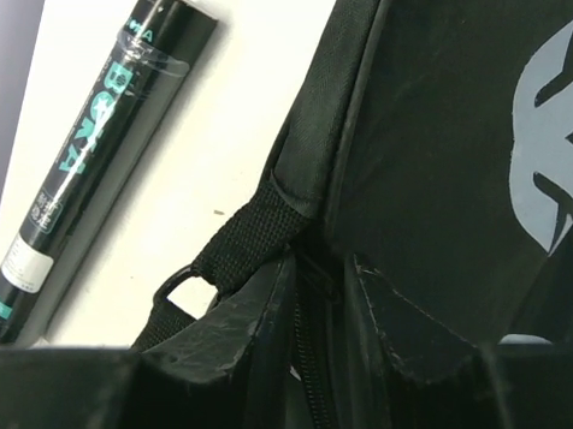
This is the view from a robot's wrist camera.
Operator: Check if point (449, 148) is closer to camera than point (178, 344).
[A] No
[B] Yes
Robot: A
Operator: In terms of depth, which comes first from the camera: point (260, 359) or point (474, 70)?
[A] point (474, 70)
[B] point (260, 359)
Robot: B
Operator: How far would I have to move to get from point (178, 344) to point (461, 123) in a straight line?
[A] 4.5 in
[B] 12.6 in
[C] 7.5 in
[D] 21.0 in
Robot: A
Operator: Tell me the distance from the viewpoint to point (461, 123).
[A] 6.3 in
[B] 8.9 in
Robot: A
